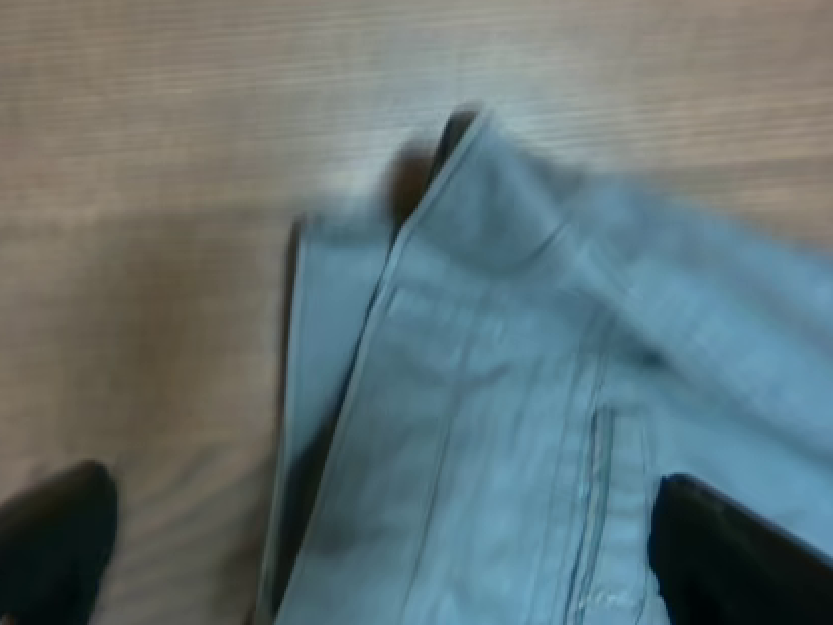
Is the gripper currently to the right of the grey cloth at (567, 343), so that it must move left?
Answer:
no
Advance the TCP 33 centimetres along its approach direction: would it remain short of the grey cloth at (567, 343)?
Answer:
no
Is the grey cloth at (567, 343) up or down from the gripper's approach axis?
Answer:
down
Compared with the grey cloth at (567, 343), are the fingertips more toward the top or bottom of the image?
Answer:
bottom
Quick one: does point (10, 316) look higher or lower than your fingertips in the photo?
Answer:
higher
